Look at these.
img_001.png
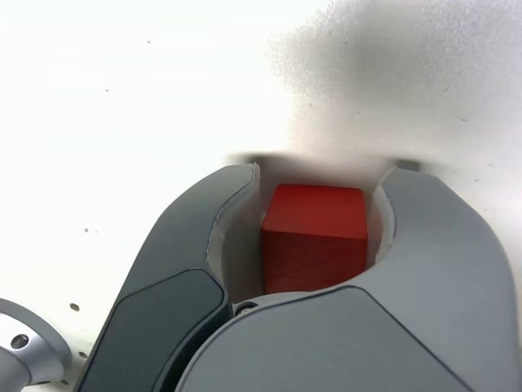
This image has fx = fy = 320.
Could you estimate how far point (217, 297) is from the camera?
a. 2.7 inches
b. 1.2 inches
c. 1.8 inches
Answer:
a
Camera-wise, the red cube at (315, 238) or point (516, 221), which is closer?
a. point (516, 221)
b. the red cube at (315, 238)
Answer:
b
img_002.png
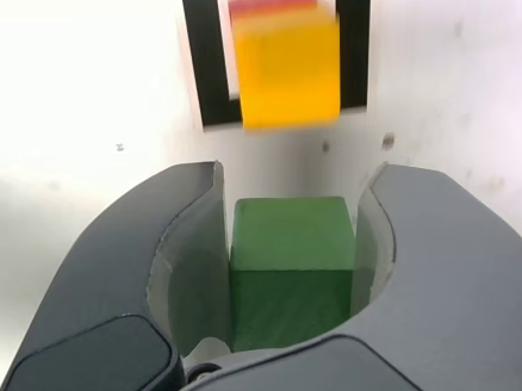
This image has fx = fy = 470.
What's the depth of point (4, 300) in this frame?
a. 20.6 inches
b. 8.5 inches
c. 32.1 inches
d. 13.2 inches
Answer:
d
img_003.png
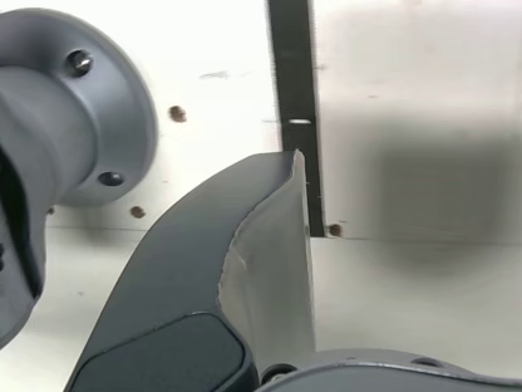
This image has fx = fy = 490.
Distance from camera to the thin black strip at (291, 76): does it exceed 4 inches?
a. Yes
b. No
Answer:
a
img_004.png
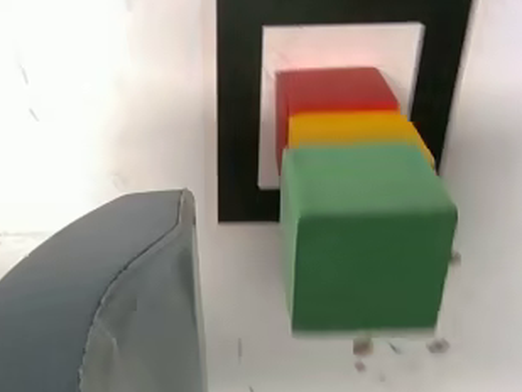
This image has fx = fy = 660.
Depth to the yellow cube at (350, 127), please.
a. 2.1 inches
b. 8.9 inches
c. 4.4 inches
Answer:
b
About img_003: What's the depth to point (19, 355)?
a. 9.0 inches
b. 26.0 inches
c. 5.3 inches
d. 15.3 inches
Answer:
d
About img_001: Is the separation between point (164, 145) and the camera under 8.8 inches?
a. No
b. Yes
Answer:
b
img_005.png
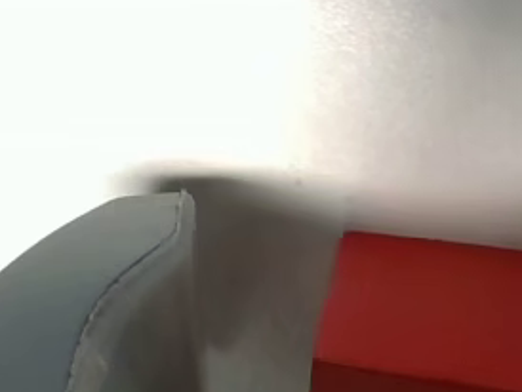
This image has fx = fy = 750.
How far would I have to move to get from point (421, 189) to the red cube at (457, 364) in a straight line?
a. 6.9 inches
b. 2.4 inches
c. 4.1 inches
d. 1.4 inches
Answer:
d
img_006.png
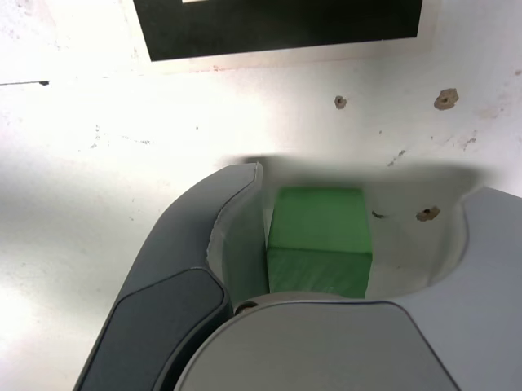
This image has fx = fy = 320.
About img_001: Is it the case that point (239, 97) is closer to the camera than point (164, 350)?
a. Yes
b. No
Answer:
b
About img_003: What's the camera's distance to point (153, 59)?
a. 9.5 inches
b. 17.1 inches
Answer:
a
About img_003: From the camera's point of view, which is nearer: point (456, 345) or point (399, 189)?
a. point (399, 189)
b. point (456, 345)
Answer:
a
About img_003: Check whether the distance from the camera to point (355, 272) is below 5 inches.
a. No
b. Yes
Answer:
a
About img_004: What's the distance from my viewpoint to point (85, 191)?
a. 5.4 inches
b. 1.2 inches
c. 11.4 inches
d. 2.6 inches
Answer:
c
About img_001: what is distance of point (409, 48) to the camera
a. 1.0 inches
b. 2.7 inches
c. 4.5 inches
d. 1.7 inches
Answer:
c
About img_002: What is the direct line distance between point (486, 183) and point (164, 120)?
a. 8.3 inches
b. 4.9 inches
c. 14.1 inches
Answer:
a
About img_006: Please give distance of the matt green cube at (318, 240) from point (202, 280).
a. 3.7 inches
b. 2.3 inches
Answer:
b
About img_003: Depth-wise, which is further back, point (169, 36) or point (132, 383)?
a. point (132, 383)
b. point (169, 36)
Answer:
b
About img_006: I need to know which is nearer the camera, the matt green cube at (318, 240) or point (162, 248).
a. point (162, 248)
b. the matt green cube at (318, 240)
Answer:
a
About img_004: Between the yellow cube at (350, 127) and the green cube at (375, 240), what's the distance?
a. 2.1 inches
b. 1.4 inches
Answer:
a
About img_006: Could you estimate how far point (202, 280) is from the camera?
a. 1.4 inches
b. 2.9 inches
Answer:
b
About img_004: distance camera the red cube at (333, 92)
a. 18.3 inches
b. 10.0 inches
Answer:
b
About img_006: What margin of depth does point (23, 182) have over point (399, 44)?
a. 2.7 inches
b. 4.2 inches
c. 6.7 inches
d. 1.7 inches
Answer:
a
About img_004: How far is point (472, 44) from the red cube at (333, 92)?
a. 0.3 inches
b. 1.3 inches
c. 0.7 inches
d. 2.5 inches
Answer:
d
